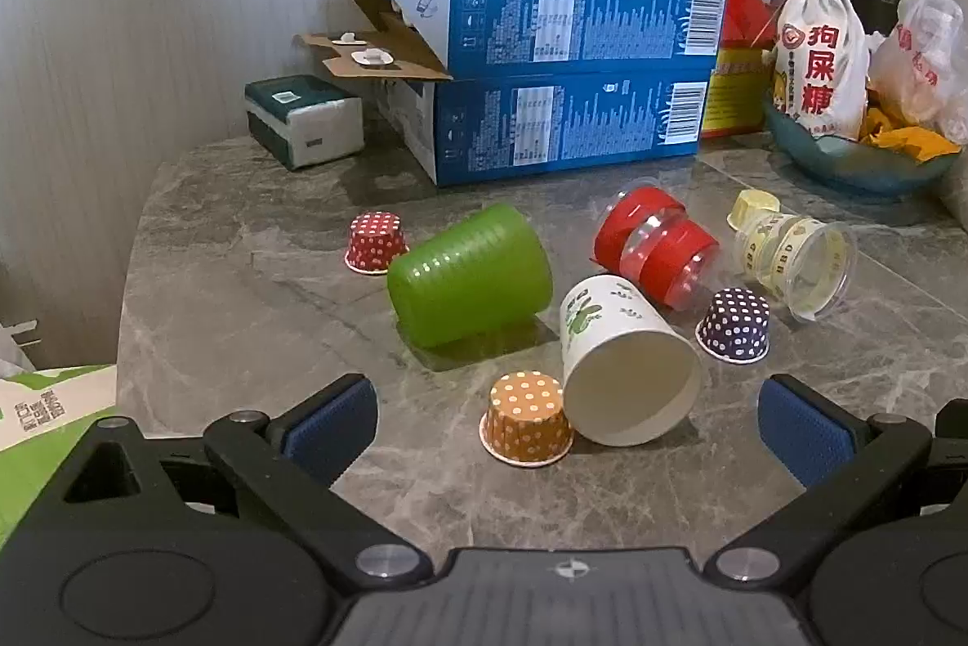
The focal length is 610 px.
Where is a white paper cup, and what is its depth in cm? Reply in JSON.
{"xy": [623, 368], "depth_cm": 28.1}
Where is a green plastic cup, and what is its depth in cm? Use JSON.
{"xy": [473, 286], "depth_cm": 33.7}
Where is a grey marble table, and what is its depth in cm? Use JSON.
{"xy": [435, 478], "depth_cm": 27.2}
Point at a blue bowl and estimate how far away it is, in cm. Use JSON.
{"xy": [860, 159], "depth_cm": 55.4}
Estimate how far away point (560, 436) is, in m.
0.29
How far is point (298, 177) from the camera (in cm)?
54.9
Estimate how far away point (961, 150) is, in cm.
53.7
